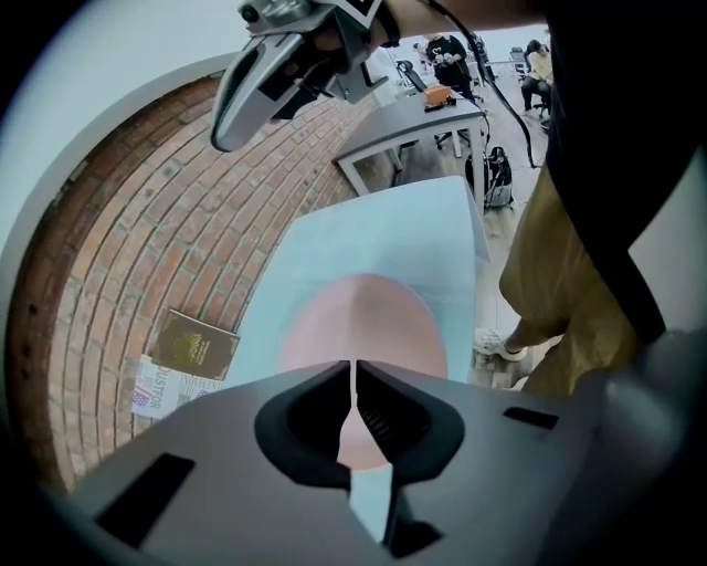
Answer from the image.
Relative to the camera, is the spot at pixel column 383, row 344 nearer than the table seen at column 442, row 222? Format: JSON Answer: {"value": true}
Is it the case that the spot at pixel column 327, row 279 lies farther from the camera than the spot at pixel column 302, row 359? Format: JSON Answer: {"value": true}
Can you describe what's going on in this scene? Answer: A gripper is held over a table with a light blue cover and a pink oval on it, next to a brick-patterned surface. Someone in tan trousers stands close by, with a similar device held up at the top of the view. Other people, a white table and some chairs can be seen farther back in the room.
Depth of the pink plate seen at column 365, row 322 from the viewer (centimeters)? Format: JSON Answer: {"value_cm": 26.1}
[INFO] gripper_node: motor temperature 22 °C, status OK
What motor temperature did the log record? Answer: The log recorded a motor temperature of 22 °C.
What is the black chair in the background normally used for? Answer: Sitting on
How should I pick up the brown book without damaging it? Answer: Hold it gently by its closed edges so the cover and pages don't bend.
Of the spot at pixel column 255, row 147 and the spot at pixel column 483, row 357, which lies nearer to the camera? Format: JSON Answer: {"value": "spot at pixel column 255, row 147"}
